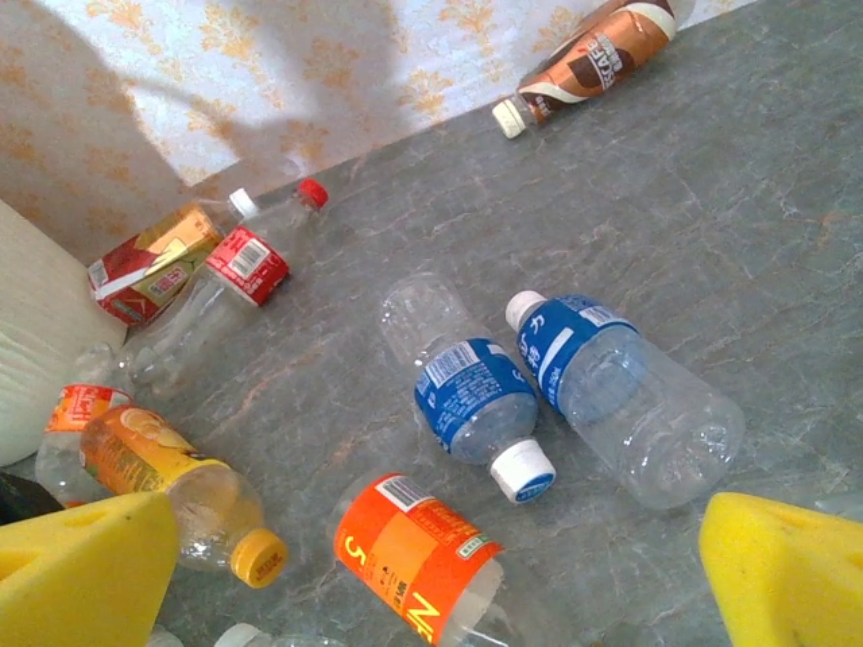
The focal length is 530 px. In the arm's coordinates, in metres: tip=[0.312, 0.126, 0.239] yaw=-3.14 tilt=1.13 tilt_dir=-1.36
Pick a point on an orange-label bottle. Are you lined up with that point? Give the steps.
Orange-label bottle: at (402, 542)
Going straight down, the gripper lands at: (617, 633)
Offset right in the picture ~ -0.089 m
Offset up in the picture ~ 0.038 m
Picture right, in the arm's axes = (cos(yaw), sin(yaw)) = (cos(-3.14), sin(-3.14)) = (-1.000, -0.002)
Picture up, in the arm's axes = (-sin(yaw), cos(yaw)) = (0.002, -1.000)
Move = offset right * picture right + offset up * picture up = -0.089 * (-1.000, -0.002) + 0.038 * (0.002, -1.000) = (0.089, -0.038) m
Target = tip + move = (0.312, 0.126) + (0.089, -0.038) = (0.401, 0.088) m
Distance to move = sqrt(0.089**2 + (-0.038)**2) = 0.097 m
Lined up (within 0.02 m)? 0.097 >= 0.02, so no
